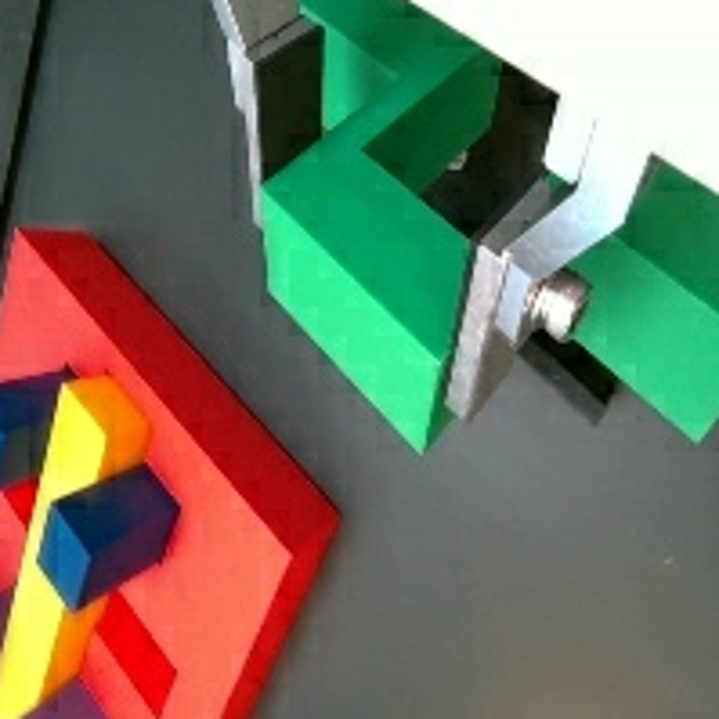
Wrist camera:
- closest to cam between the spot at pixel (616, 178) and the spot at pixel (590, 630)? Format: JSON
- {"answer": "spot at pixel (616, 178)"}
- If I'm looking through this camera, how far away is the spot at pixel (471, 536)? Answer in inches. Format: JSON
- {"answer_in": 11.1}
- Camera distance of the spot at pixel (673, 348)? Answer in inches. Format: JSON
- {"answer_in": 6.3}
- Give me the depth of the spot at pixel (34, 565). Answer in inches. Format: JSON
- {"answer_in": 12.3}
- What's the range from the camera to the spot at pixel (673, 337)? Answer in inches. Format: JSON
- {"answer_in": 6.3}
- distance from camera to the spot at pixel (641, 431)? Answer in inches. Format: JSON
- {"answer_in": 9.6}
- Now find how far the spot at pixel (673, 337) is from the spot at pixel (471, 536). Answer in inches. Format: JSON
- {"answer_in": 5.7}
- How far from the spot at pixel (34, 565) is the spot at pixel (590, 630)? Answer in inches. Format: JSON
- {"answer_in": 11.8}
